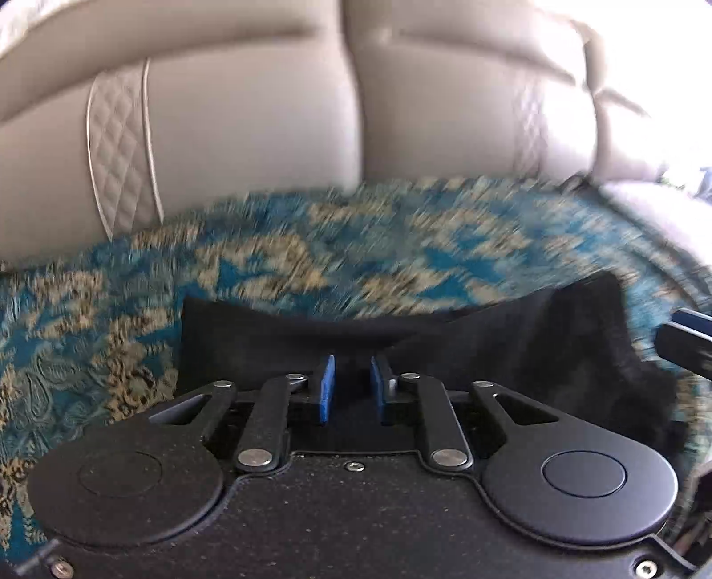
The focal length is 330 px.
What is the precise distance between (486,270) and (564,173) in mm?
487

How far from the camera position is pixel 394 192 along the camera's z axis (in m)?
0.443

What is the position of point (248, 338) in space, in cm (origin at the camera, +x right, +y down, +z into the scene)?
(-6.2, 3.4, 18.5)

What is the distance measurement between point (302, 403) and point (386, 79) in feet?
1.573

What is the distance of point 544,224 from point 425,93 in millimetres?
262

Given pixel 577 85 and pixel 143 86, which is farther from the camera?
pixel 577 85

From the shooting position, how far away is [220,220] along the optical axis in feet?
1.209

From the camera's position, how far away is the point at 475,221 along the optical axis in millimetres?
379

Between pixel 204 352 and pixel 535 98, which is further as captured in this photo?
pixel 535 98

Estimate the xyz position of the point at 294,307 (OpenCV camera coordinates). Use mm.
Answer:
(-47, 22, 257)

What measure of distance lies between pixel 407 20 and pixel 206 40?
31.1cm

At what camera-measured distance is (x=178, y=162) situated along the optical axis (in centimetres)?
34.6

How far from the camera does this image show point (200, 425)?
0.068 m

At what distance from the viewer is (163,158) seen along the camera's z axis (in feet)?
1.098

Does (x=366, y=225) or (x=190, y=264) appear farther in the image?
(x=366, y=225)

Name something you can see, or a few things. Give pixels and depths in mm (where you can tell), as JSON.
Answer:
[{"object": "teal patterned cover", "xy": [311, 249], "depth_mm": 324}, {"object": "black pants", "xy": [467, 351]}, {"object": "beige sofa cushions", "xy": [249, 111], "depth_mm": 363}]

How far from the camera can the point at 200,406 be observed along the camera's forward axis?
0.271ft

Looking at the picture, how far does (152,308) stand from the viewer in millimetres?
251
